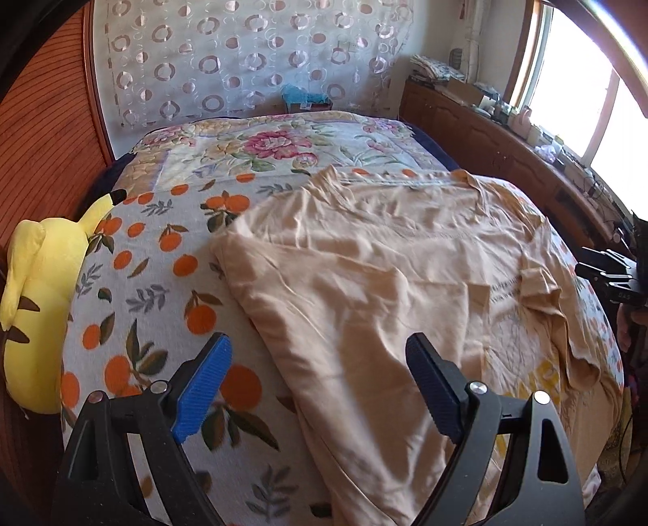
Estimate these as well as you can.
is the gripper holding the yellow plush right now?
No, it isn't
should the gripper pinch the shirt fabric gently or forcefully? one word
Gently
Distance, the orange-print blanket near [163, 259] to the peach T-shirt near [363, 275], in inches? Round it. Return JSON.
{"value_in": 6}
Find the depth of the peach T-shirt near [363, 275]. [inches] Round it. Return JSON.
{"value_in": 7}
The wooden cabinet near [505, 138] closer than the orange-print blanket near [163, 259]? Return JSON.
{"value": false}
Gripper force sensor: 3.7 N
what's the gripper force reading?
The gripper force sensor reads 3.7 N.
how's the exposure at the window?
Blown out, very bright
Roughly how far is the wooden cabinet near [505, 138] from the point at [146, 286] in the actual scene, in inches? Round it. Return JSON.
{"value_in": 66}
